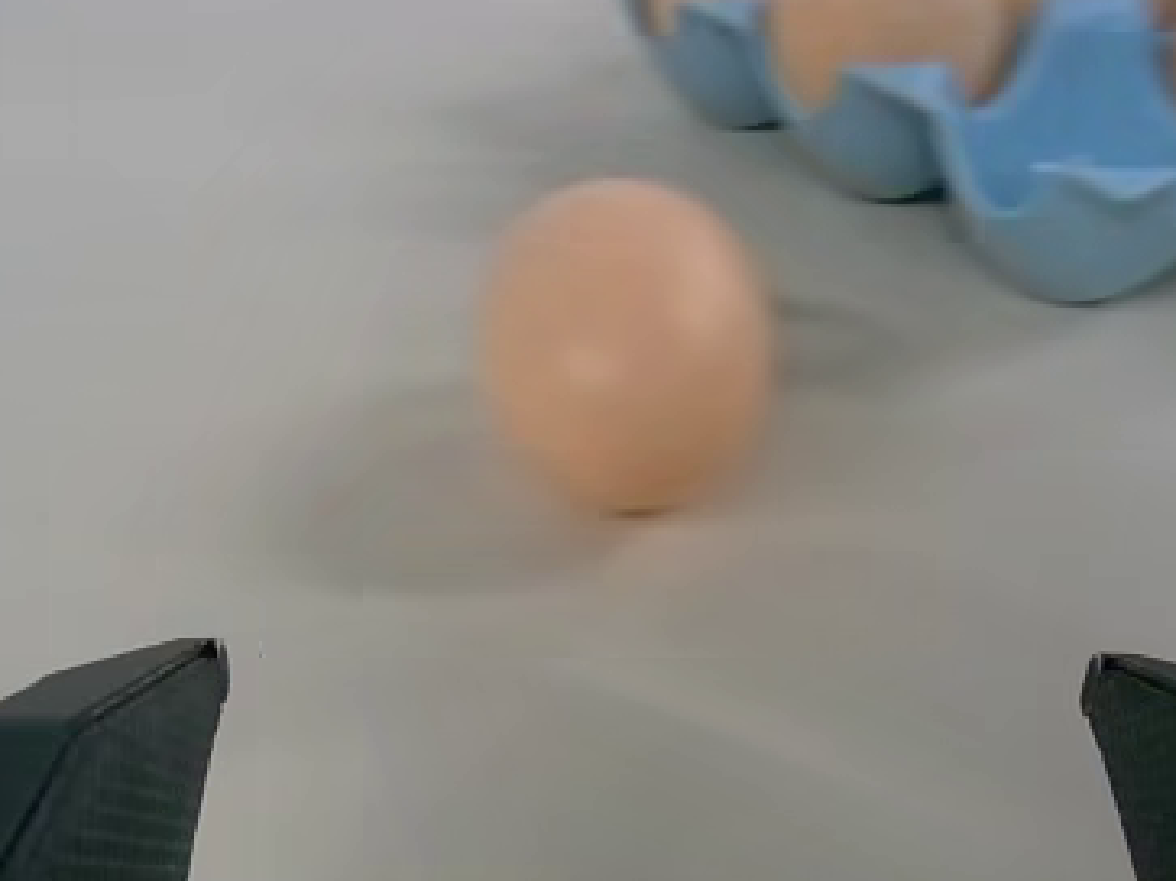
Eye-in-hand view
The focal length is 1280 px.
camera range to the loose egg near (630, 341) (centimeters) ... 15.9
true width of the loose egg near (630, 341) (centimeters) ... 3.9
